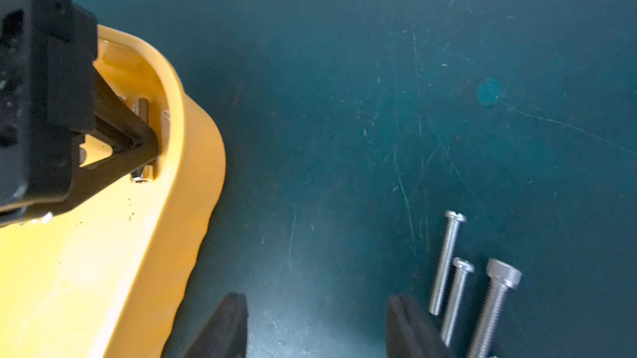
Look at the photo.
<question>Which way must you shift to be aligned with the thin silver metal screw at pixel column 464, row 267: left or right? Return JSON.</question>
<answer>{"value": "right"}</answer>
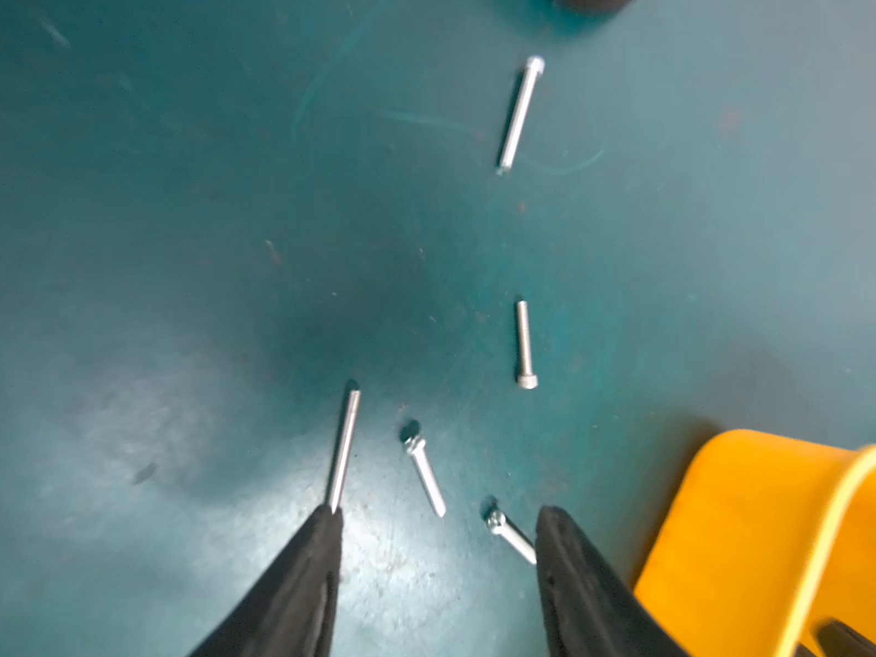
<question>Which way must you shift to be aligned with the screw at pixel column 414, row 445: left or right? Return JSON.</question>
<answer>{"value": "left"}</answer>
